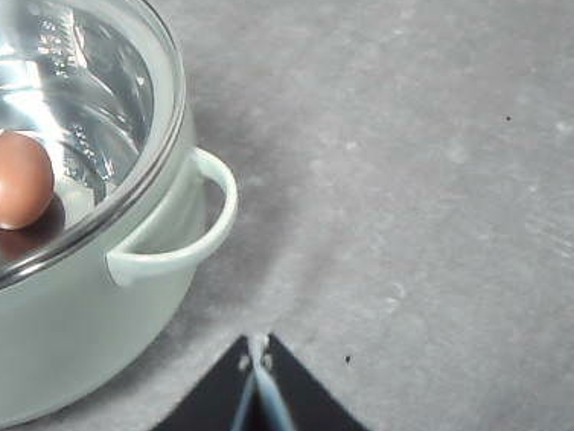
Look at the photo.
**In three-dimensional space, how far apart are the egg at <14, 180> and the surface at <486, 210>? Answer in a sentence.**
Taking depth into account, the egg at <14, 180> and the surface at <486, 210> are 296 mm apart.

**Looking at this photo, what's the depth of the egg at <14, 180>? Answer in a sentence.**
The estimated depth of the egg at <14, 180> from the camera is 355 mm.

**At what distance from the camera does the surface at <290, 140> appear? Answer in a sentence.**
Along the camera's viewing axis, the surface at <290, 140> is 495 mm out.

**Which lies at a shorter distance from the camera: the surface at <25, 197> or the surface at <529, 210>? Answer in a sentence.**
Comparing the surface at <25, 197> with the surface at <529, 210>, the nearer to the camera is the surface at <25, 197>.

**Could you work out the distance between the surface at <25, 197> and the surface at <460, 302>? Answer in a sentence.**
Going straight from the surface at <25, 197> to the surface at <460, 302> covers 258 mm.

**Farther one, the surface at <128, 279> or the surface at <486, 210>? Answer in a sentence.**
Given the surface at <128, 279> and the surface at <486, 210>, the farther one from the lens is the surface at <486, 210>.

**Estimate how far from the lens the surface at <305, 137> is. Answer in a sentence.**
The z-distance from the camera to the surface at <305, 137> is 498 mm.

